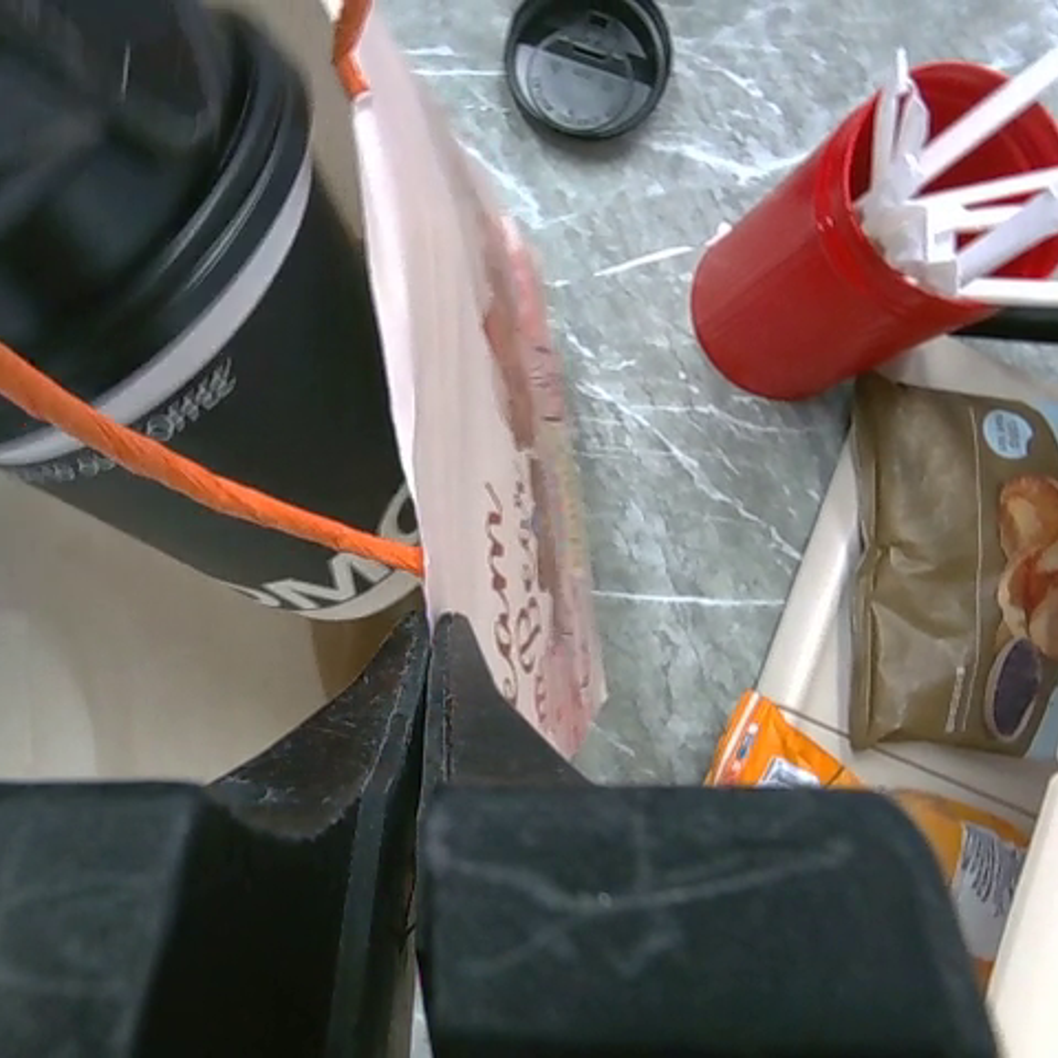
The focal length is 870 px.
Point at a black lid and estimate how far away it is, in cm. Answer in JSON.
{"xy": [589, 60], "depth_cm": 48.3}
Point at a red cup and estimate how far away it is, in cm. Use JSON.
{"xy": [799, 307], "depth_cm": 39.8}
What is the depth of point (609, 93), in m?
0.484
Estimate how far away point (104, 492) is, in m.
0.144
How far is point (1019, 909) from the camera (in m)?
0.258
